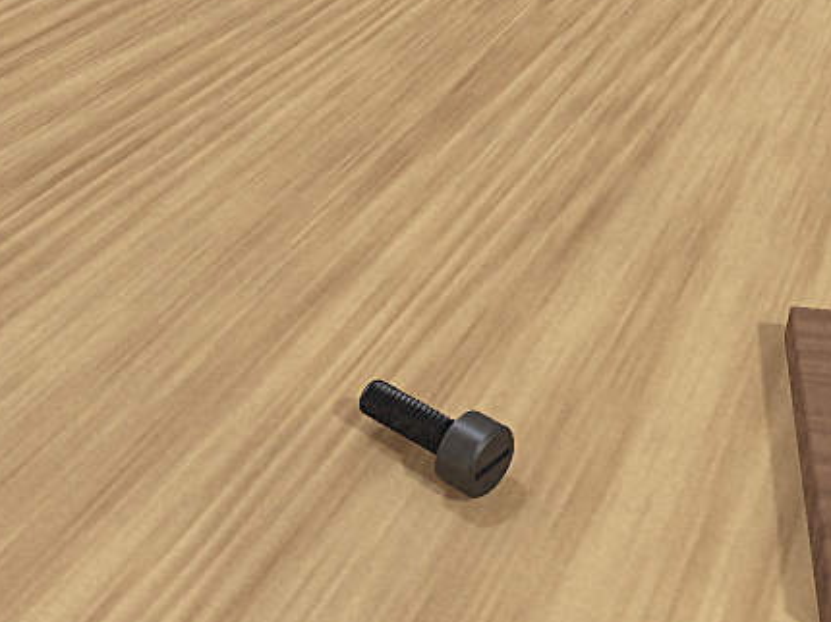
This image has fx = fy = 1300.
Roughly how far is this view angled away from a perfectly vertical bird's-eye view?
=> about 56°
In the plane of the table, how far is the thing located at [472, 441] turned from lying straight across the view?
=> about 41°
